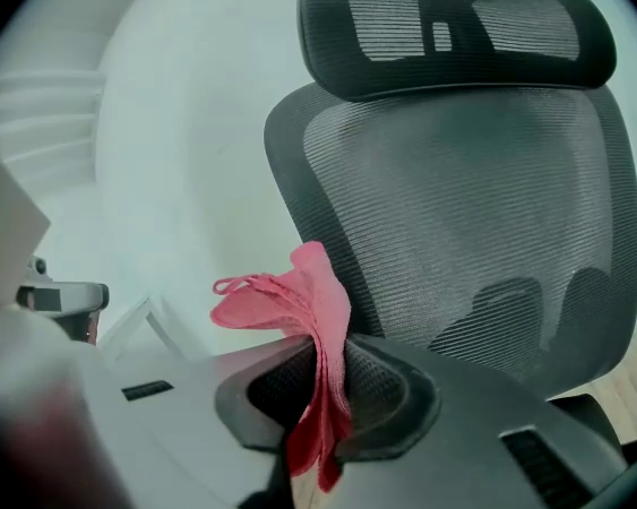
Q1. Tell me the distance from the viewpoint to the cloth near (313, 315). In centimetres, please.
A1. 9.8 cm

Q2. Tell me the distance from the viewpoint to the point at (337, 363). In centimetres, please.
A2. 9.1 cm

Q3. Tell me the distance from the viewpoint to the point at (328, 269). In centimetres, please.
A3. 10.3 cm

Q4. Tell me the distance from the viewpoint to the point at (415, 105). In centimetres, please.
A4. 11.6 cm

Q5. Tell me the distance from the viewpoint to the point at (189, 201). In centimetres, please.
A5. 36.6 cm

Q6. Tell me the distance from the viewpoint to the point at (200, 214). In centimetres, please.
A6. 36.3 cm

